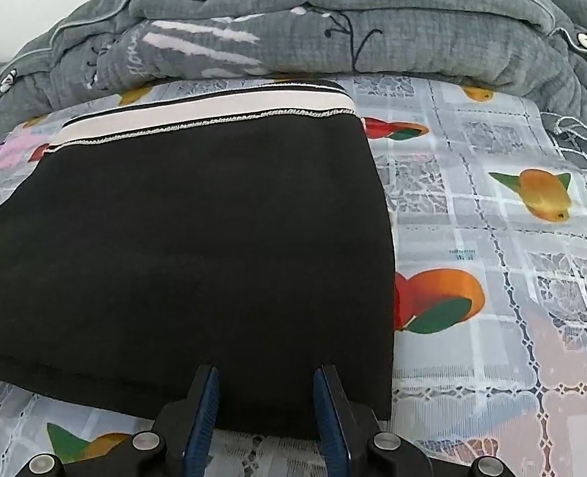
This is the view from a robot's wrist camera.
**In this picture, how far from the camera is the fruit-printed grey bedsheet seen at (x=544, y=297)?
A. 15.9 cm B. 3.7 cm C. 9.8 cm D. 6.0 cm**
A. 15.9 cm

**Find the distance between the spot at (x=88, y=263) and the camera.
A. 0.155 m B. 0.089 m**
A. 0.155 m

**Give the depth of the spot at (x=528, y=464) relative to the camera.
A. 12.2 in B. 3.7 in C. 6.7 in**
B. 3.7 in

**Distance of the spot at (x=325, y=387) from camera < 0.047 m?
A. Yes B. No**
B. No

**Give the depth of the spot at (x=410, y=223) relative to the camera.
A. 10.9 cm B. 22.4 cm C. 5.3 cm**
B. 22.4 cm

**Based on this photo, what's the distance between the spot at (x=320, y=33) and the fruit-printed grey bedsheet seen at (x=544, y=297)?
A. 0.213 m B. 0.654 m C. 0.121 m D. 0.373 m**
D. 0.373 m

